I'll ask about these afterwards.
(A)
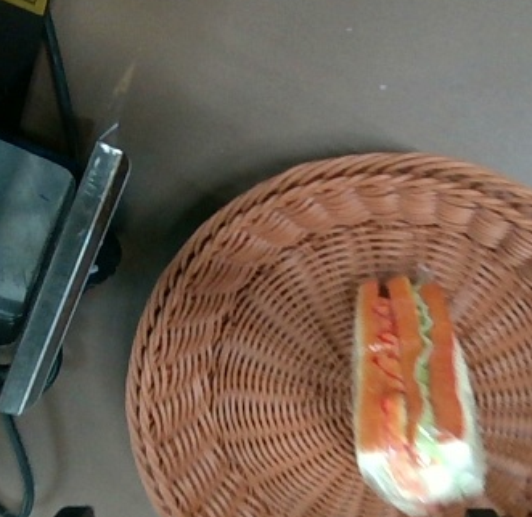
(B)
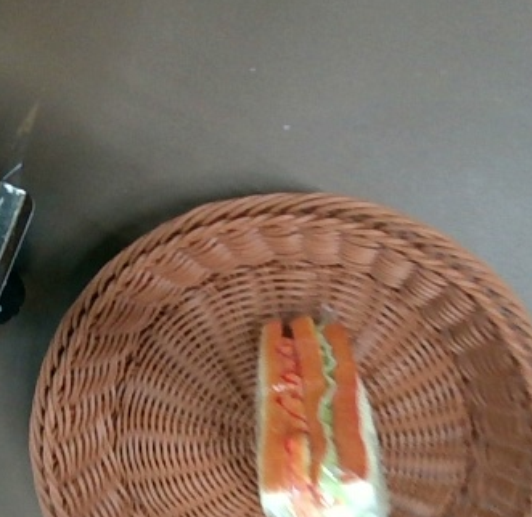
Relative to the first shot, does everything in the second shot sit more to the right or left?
left
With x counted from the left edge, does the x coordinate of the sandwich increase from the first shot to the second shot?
no
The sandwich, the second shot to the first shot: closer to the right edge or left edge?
right edge
